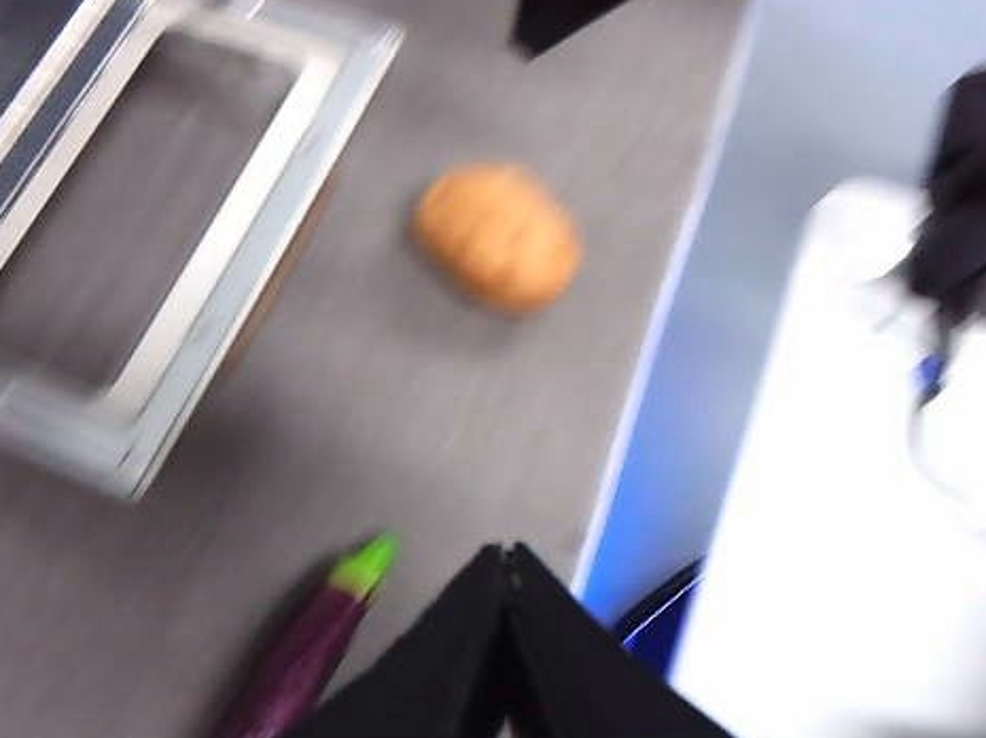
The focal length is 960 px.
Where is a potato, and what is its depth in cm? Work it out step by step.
Location: (499, 238)
Endpoints: (441, 177), (558, 294)
Apparent span = sqrt((558 - 441)^2 + (294 - 177)^2) = 165 px
Physical span ≈ 9.1 cm
Depth = focal length * physical span / apparent span = 960 * 9.1 / 165 = 52.9 cm
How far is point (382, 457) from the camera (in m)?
0.494
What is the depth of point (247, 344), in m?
0.516
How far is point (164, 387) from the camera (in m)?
0.459
